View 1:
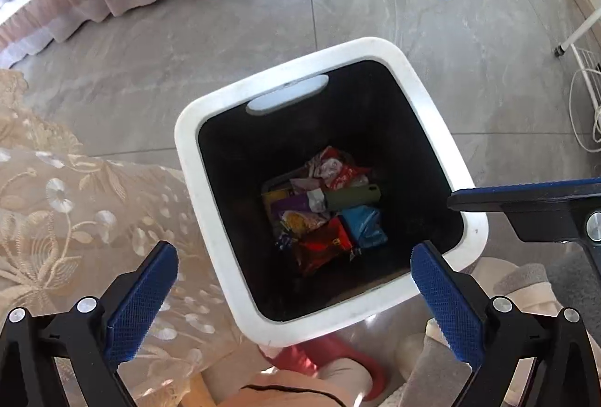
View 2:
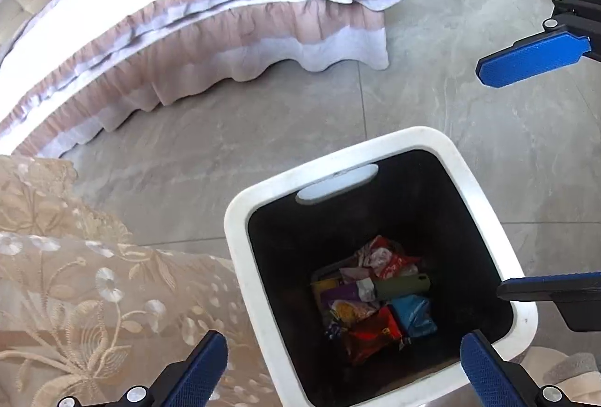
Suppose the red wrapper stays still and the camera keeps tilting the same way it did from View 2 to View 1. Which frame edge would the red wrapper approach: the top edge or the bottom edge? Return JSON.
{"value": "the top edge"}
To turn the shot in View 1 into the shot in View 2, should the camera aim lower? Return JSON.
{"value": "no"}
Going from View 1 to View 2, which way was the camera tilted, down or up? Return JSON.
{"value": "up"}
